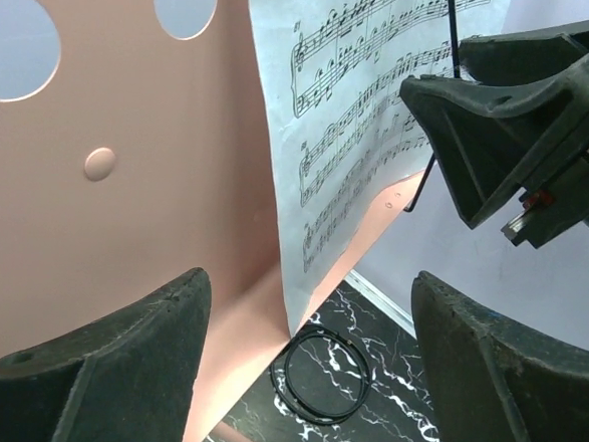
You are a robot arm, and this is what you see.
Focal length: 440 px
the point at x=59, y=347 distance to camera: 8.4 centimeters
the point at x=59, y=347 → the point at x=399, y=240 length: 69.2 centimeters
the point at x=263, y=37 to the point at x=569, y=214 straight line: 12.0 centimeters
the point at x=263, y=37 depth estimate: 12.6 centimeters
spatial distance the point at x=349, y=125 to the point at x=472, y=316: 11.9 centimeters
